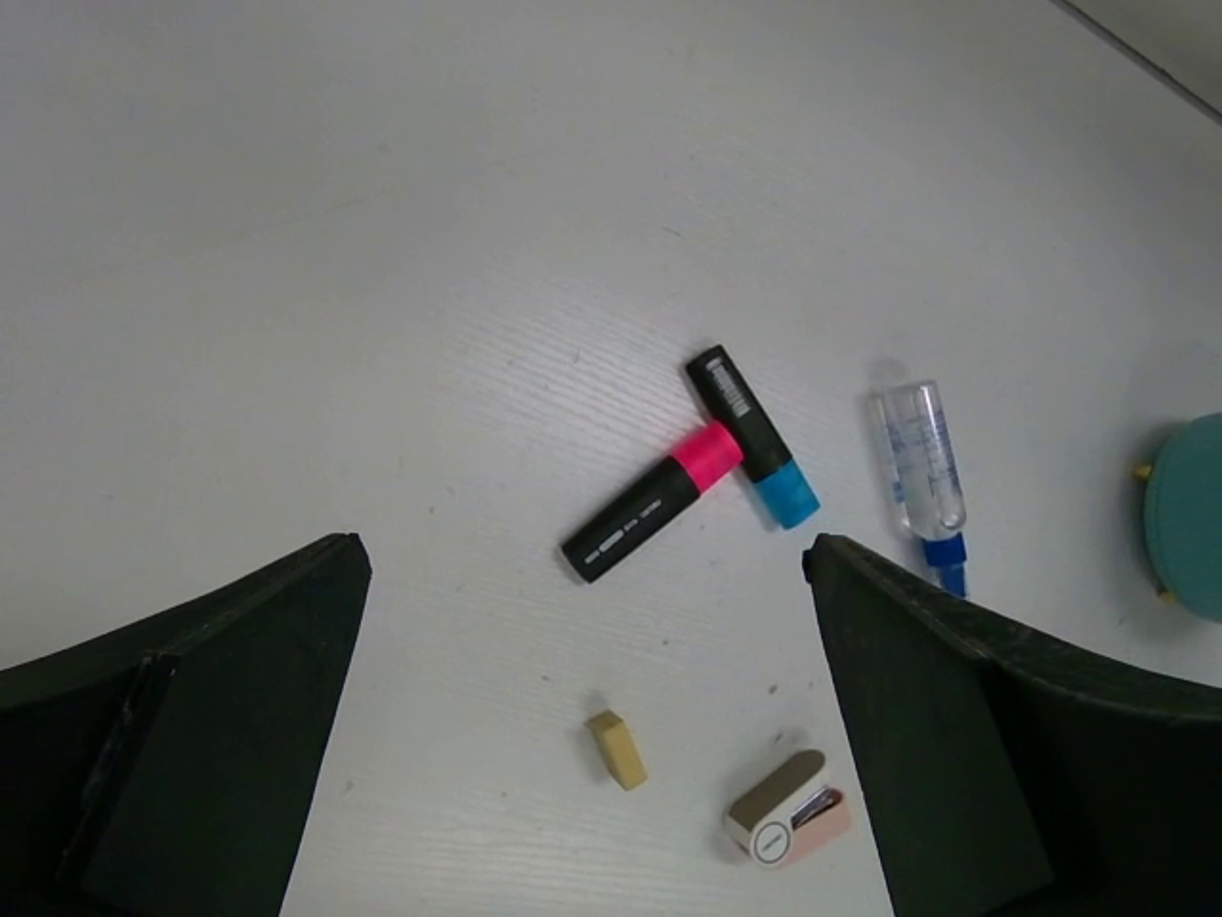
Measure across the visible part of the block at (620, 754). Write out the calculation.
Physical span ~ 3.7 cm
Edge pixels: (601, 713), (635, 785)
Apparent span = sqrt((635 - 601)**2 + (785 - 713)**2) = 80 px
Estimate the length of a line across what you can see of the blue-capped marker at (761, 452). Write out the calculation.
Physical span ~ 10.3 cm
Edge pixels: (703, 355), (802, 520)
Apparent span = sqrt((802 - 703)**2 + (520 - 355)**2) = 192 px
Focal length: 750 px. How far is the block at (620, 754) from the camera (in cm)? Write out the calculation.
Depth = focal length * physical span / apparent span = 750 * 3.7 / 80 = 34.7 cm
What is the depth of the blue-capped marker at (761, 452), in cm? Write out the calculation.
Depth = focal length * physical span / apparent span = 750 * 10.3 / 192 = 40.2 cm
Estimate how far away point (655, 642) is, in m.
0.385
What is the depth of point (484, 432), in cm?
35.9
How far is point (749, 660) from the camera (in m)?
0.403
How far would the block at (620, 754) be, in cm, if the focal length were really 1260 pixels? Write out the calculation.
Depth = focal length * physical span / apparent span = 1260 * 3.7 / 80 = 58.3 cm
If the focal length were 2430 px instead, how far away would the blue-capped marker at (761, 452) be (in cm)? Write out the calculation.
Depth = focal length * physical span / apparent span = 2430 * 10.3 / 192 = 130.4 cm
